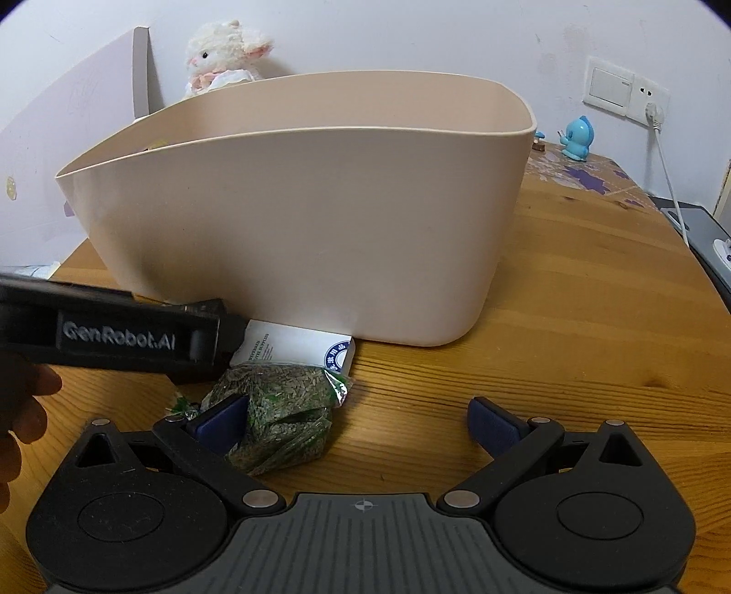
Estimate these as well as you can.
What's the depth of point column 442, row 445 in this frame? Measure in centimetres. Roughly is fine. About 15 cm.
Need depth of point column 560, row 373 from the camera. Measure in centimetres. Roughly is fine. About 17 cm.
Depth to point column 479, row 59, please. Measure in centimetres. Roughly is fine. About 39 cm.
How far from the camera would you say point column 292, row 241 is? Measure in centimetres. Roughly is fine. About 13 cm.
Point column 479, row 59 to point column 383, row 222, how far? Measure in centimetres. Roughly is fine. About 49 cm.
